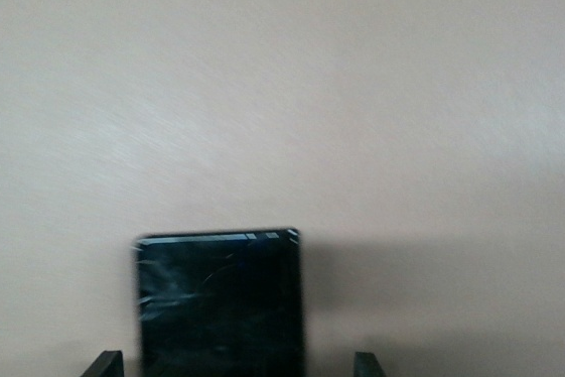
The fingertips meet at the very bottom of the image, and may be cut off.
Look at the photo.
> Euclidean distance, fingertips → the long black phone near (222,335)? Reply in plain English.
The long black phone near (222,335) is located 3.2 cm from the end effector's fingertips.
